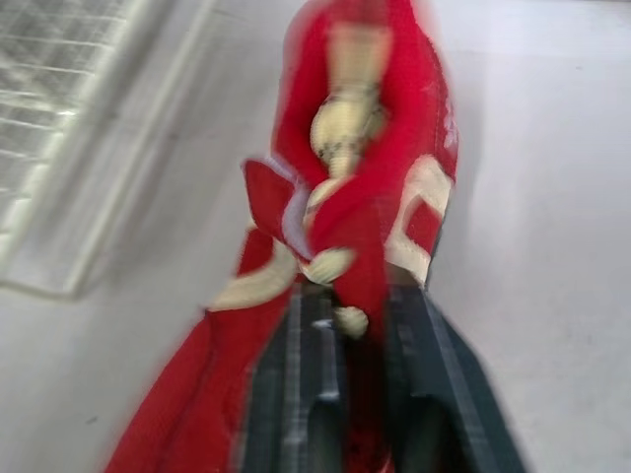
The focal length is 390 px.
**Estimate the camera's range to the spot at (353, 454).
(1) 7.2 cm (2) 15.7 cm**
1

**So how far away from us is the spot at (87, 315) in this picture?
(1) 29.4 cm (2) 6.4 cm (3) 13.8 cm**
3

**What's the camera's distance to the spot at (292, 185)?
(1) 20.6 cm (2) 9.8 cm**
2

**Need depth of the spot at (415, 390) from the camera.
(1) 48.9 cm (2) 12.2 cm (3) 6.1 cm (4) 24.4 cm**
3

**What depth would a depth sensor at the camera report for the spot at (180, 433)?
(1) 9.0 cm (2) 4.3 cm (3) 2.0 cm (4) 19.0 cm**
1

